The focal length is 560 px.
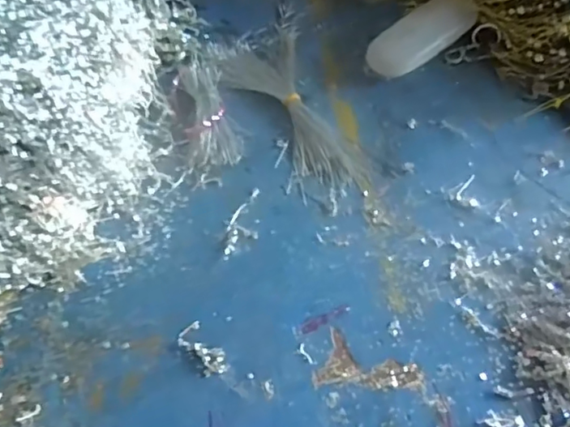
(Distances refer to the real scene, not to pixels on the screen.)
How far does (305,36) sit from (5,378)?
49.6 centimetres

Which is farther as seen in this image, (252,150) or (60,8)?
(252,150)

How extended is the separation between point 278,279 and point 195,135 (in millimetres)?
193

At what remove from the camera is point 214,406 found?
42.4 cm

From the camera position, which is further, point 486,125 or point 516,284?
point 486,125

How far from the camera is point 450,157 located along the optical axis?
0.573 metres

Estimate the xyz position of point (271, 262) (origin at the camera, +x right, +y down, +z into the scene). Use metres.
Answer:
(-0.012, 0.045, 0.504)

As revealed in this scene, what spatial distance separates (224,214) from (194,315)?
0.361 feet

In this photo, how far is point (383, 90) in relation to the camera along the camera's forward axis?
2.095 ft

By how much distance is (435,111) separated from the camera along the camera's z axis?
613mm

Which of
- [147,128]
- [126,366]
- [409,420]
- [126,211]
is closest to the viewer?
[409,420]

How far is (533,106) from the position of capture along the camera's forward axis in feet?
1.961

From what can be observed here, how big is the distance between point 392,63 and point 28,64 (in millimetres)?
383

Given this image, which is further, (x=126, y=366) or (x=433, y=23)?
(x=433, y=23)

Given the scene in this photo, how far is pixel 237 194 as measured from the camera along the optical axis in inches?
21.87

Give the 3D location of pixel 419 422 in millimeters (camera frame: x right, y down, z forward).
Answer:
(102, 159, 408)

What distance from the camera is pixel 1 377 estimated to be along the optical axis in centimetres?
44.8

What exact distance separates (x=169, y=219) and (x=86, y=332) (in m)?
0.131

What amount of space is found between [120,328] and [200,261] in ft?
0.297

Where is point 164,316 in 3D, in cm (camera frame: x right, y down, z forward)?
(-10.3, 8.9, 47.7)

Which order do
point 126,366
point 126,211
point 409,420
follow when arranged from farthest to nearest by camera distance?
1. point 126,211
2. point 126,366
3. point 409,420

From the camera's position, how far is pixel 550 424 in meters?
0.402

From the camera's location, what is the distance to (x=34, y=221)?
0.496 metres
